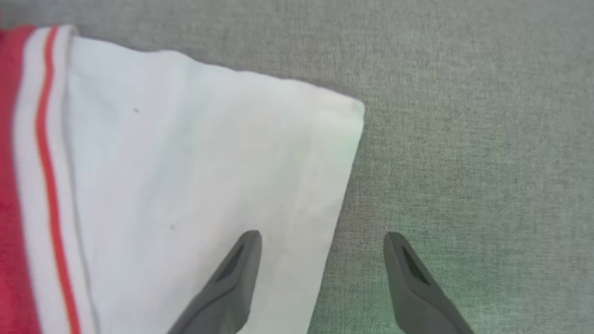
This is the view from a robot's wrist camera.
> Depth reading at point <26, 264>, in centimeters?
11.5
> distance from camera to point <547, 172>, in centimeters?
13.8
> Point <448, 220> is how far from the camera, in centimeters?
12.9
> Taking depth into account, what's the distance between point <448, 220> and point <26, 264>, in centimeters?
16.6
> Q: distance between point <251, 186> and point <325, 330>, in centimeters?
6.4
> What is the distance between point <547, 172> and point <508, 200>, measured point to point, in centimeters?
2.6
> Looking at this photo, what's the depth of point <508, 200>, in centimeters?
13.4
> What's the distance to point <506, 178> from the camera position, in centimeters?
13.5
